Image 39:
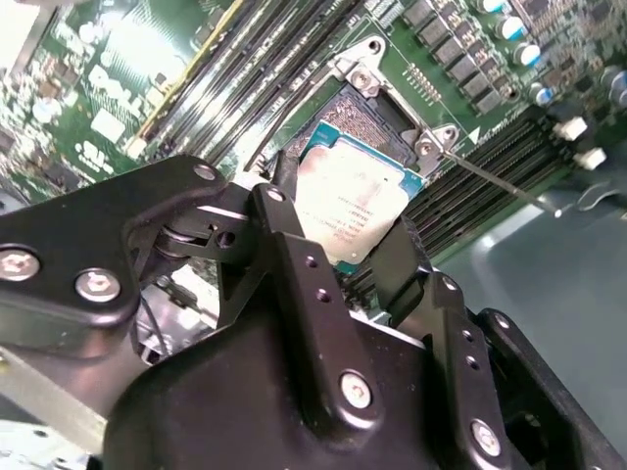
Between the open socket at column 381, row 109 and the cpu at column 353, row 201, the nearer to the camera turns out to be the cpu.
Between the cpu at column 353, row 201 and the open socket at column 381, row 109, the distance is 60 millimetres.
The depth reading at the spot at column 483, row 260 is 215 millimetres.
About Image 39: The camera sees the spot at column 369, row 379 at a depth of 67 millimetres.
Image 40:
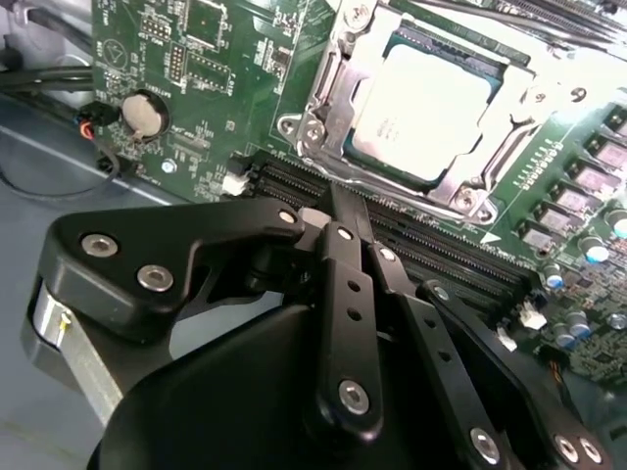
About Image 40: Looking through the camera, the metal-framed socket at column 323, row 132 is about 162 millimetres away.
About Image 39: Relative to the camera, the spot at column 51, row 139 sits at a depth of 196 millimetres.
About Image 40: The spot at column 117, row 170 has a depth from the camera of 193 millimetres.
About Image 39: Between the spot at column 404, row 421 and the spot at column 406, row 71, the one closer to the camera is the spot at column 404, row 421.
